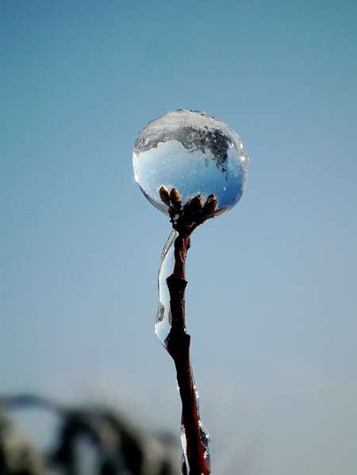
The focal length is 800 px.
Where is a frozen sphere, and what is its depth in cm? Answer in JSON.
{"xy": [190, 162], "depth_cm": 17.6}
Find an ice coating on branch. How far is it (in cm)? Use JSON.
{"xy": [164, 291], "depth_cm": 17.4}
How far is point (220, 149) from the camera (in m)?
0.179
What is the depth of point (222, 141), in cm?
18.1
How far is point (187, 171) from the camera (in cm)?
17.5
